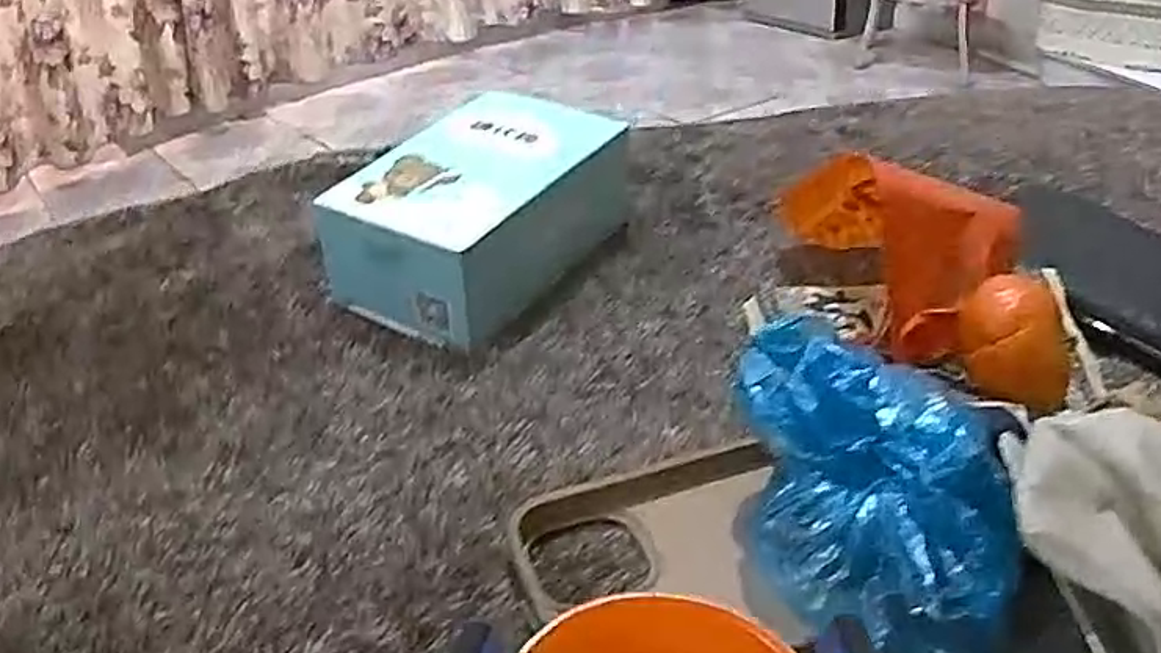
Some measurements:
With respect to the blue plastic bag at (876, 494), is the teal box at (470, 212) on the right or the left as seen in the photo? left
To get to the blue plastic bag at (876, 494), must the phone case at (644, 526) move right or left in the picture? right
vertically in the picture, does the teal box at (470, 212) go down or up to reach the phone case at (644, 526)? down
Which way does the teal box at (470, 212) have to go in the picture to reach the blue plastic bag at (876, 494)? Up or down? down
